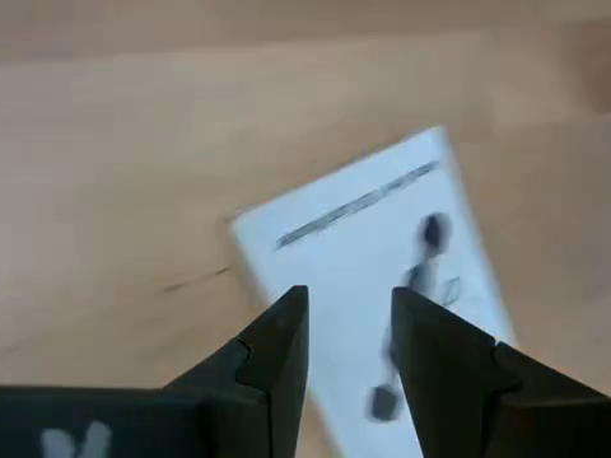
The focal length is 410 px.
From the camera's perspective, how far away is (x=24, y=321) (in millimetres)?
119

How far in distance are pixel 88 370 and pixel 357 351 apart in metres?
0.088

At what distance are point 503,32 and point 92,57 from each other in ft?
0.592

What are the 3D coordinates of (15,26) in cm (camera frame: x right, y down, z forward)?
(-8.4, -5.9, 11.9)

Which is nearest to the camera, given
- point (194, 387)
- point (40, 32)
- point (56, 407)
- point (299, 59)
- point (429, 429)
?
point (56, 407)

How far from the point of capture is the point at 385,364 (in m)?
0.150

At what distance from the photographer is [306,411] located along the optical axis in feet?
0.504

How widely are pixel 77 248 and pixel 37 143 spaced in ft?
0.109

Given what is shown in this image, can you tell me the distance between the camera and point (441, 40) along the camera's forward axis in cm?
18.2

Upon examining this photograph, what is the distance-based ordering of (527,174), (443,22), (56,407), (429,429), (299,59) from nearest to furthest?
(56,407) → (429,429) → (299,59) → (443,22) → (527,174)

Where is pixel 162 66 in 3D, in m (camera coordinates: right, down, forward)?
(-0.047, -0.053, 0.135)

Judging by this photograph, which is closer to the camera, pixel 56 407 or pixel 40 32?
pixel 56 407

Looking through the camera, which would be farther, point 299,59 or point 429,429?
point 299,59

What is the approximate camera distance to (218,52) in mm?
143

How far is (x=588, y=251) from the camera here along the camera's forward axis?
0.222 metres

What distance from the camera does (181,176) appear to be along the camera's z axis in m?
0.137

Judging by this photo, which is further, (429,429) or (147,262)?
(147,262)

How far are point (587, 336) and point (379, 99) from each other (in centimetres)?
17.2

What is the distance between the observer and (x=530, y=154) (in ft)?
0.671

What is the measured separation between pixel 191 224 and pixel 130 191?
22 millimetres

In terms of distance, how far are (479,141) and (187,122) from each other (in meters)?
0.131

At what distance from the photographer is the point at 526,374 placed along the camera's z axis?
0.201ft

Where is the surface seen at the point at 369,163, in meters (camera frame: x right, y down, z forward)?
(0.024, -0.024, 0.154)
